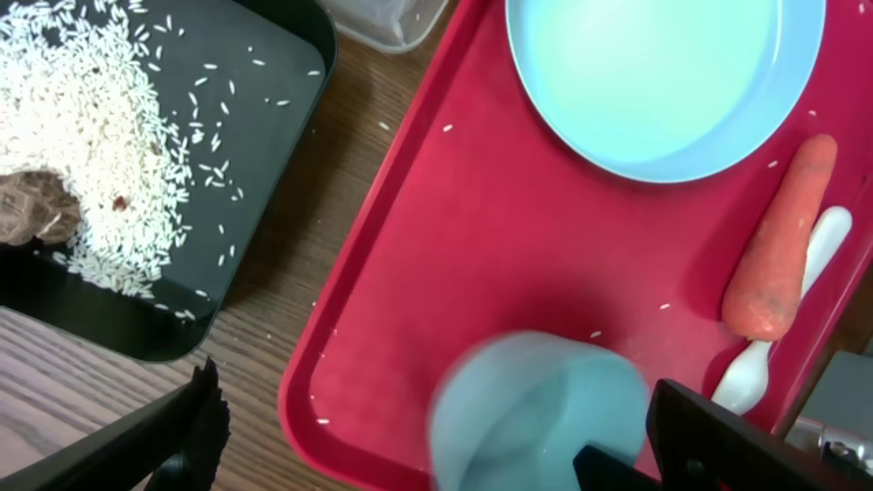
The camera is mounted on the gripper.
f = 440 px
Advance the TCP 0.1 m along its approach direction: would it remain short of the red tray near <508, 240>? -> Yes
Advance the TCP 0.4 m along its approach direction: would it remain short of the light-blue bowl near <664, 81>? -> No
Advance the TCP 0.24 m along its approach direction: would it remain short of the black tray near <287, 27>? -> No
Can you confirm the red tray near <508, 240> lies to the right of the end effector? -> Yes
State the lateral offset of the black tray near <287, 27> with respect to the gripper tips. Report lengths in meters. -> 0.08 m to the left
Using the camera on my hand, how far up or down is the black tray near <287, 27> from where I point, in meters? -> 0.07 m up
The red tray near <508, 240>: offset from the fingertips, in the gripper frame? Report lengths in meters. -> 0.04 m to the right, 0.04 m down, 0.17 m forward
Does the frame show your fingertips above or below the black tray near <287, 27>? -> Below
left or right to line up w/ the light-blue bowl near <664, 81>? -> Right
